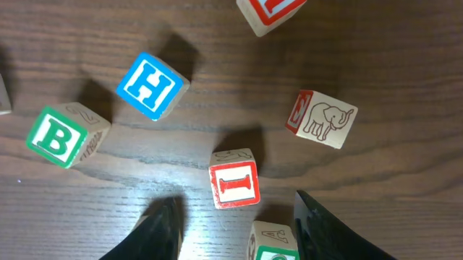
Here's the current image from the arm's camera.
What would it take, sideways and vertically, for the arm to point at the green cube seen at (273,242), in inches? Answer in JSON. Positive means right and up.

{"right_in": 1.2, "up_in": -2.7}

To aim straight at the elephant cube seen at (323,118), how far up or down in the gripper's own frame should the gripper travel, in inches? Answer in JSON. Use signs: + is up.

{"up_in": 0.7}

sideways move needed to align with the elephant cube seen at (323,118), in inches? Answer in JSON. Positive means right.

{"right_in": 2.2}

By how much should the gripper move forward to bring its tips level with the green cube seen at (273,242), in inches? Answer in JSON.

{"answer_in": 1.7}

